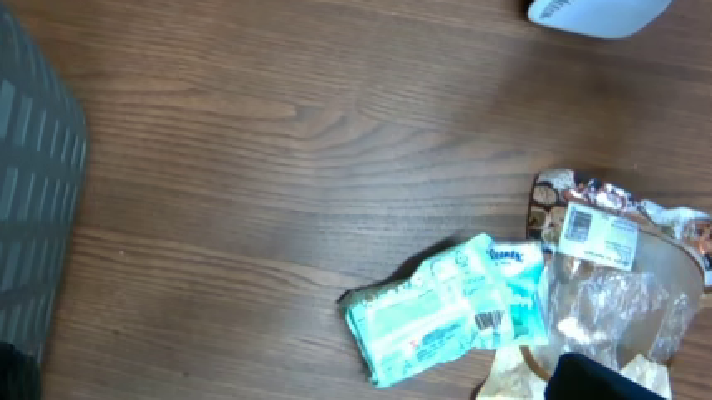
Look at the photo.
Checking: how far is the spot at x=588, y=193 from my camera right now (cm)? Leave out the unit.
45.0
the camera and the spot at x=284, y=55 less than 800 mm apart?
Yes
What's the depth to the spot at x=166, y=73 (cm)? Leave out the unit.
40.7
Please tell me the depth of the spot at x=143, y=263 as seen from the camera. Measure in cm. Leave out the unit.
39.5
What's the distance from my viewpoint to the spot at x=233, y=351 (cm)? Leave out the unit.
40.2
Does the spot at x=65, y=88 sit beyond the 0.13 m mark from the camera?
Yes
